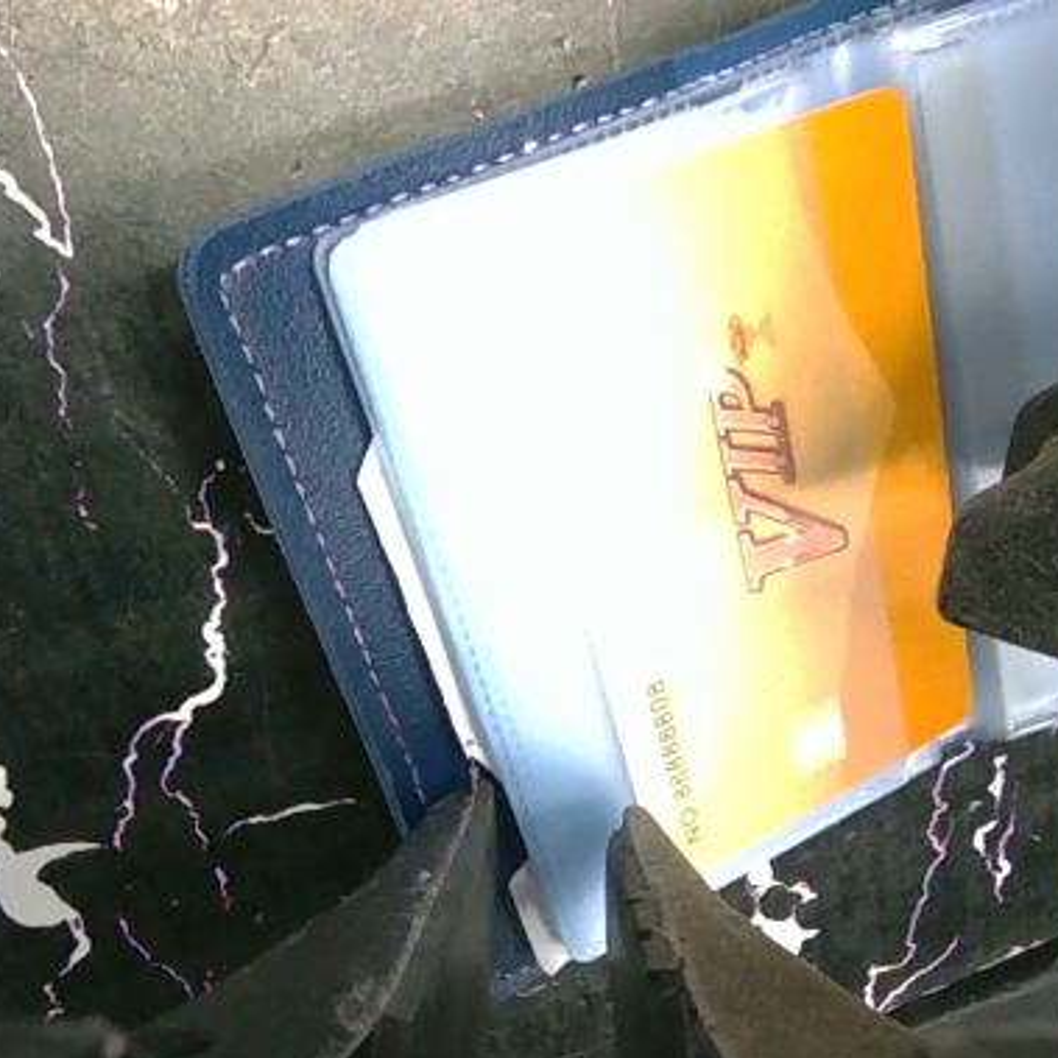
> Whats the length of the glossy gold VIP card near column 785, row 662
~8.6 centimetres
